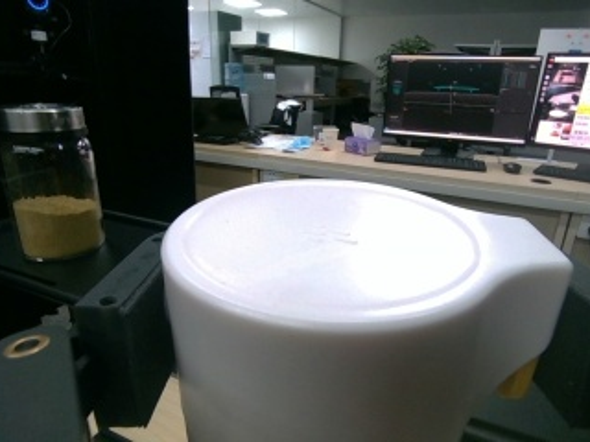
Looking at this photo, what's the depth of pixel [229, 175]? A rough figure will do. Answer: 185 centimeters
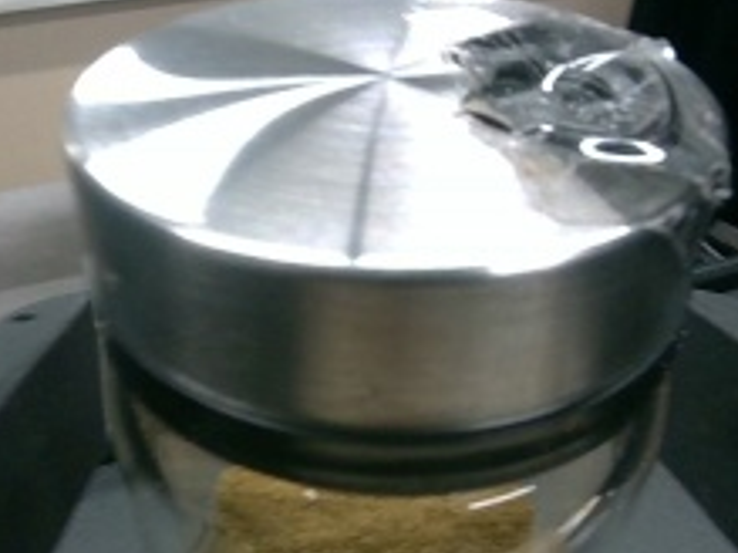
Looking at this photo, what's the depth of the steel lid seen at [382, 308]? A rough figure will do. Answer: 6 centimeters
